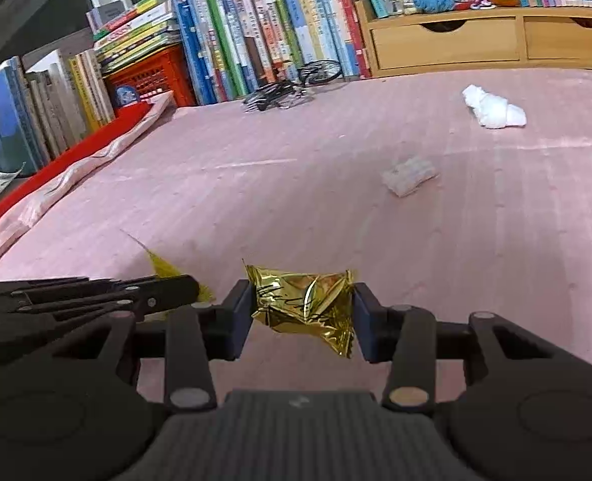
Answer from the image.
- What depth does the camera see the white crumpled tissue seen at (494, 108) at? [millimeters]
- Approx. 297 mm
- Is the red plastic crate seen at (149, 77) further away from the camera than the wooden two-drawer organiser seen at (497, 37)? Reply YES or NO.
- YES
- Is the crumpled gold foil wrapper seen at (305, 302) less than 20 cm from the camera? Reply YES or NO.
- YES
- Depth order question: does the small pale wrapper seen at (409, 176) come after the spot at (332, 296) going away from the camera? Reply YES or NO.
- YES
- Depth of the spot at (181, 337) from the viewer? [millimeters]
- Approx. 79 mm
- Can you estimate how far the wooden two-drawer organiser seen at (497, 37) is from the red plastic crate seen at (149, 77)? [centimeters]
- Approx. 66.3 cm
